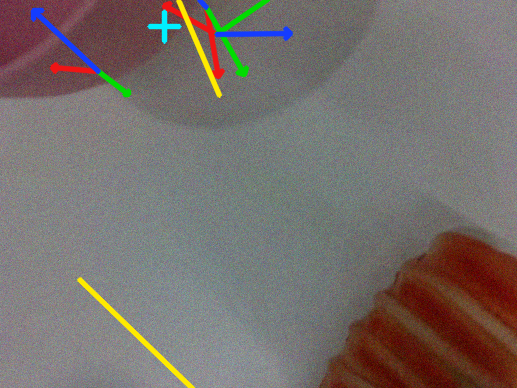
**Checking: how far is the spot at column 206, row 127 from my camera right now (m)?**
0.231

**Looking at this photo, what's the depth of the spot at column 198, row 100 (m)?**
0.235

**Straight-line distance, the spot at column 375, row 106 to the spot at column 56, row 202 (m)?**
0.160

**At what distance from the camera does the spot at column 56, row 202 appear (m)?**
0.244

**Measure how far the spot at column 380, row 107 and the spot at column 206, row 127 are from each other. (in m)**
0.080

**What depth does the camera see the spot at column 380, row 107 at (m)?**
0.214

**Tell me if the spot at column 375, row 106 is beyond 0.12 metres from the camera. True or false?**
True.

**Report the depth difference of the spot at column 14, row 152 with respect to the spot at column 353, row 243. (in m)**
0.049

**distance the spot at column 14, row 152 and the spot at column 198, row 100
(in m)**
0.102

